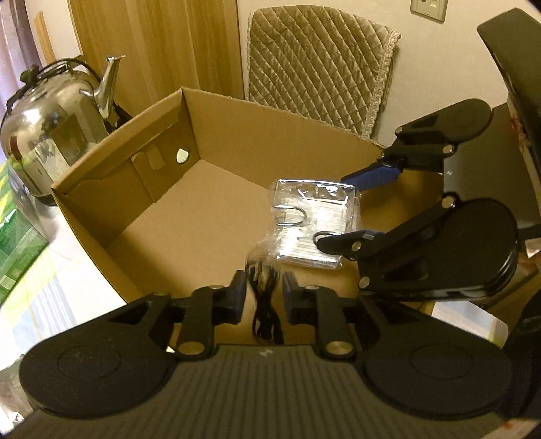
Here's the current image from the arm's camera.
**Which of the surface at <145, 338> or the surface at <317, 45> is the shorter distance from the camera?**
surface at <145, 338>

**Identify the one closer to the camera: the surface at <441, 240> or the surface at <154, 265>.**
surface at <441, 240>

**Can you measure the surface at <392, 382> to the surface at <145, 338>, in centimetres?**
6.6

